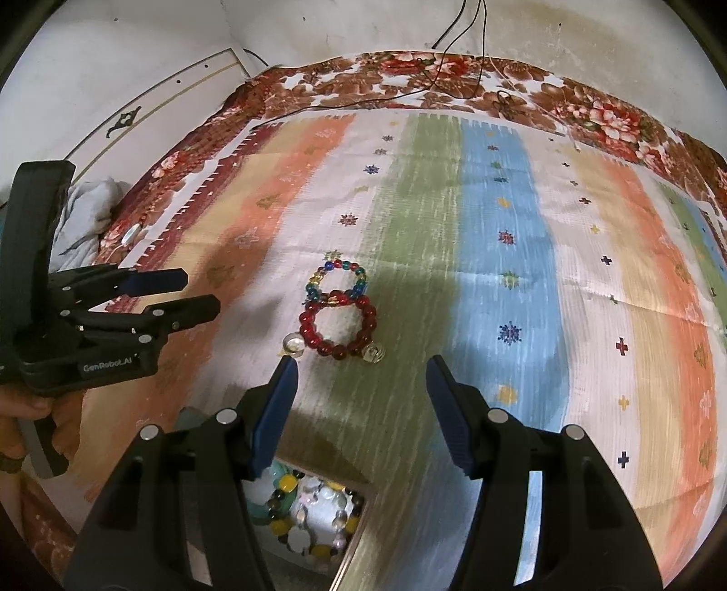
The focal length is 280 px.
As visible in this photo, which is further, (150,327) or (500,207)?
(500,207)

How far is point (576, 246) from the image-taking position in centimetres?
26.5

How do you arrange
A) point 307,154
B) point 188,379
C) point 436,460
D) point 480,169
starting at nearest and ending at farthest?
point 436,460 → point 188,379 → point 480,169 → point 307,154

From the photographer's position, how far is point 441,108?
505mm

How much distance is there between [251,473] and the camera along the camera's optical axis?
6.1 cm

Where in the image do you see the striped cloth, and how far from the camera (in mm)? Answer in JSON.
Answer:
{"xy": [500, 255], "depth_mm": 275}

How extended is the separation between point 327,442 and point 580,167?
0.578 m

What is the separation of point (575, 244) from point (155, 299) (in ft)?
1.809

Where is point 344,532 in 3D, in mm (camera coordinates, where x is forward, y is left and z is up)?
(152, 14, -177)

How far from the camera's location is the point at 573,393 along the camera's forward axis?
0.181 m

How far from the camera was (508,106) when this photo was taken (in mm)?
514

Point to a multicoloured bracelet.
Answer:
(339, 282)

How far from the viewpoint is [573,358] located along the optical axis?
7.84 inches

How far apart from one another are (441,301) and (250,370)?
7.54 inches

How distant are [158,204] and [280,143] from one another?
29.5 centimetres

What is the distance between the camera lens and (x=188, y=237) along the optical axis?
0.372 meters

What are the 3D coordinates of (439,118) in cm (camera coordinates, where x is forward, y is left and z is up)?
(47.4, -15.4, 35.8)

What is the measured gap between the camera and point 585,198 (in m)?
0.310

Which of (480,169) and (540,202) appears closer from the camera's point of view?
(540,202)
